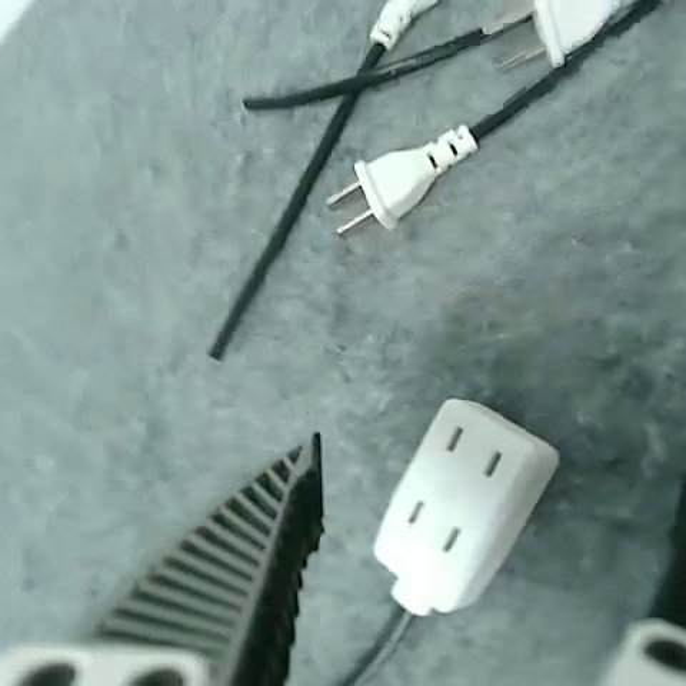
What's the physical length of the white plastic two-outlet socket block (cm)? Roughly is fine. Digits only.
6
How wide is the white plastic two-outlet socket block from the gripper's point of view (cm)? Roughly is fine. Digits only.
3
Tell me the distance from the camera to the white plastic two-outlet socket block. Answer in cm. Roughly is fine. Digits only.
16
